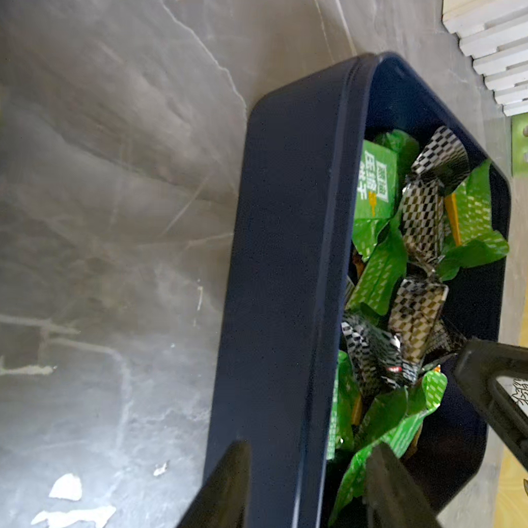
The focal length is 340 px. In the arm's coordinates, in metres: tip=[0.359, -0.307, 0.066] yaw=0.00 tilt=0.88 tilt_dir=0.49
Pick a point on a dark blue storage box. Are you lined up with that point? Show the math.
Dark blue storage box: at (312, 120)
Where the gripper would land, going straight down: (191, 391)
Error right in the image ≈ 0.029 m
Error up in the image ≈ 0.096 m
Image right, in the arm's axes = (cos(yaw), sin(yaw)) = (cos(0.00), sin(0.00)) = (1.000, 0.000)
Image up, in the arm's axes = (-sin(yaw), cos(yaw)) = (0.000, 1.000)
Move = error right × image right + error up × image up = 0.029 × (1.000, 0.000) + 0.096 × (0.000, 1.000) = (0.029, 0.096) m
New position = tip + move = (0.359, -0.307) + (0.029, 0.096) = (0.388, -0.211) m
Length of the move = √(0.029² + 0.096²) = 0.100 m
Lined up (within 0.02 m)? 0.100 ≥ 0.02, so no
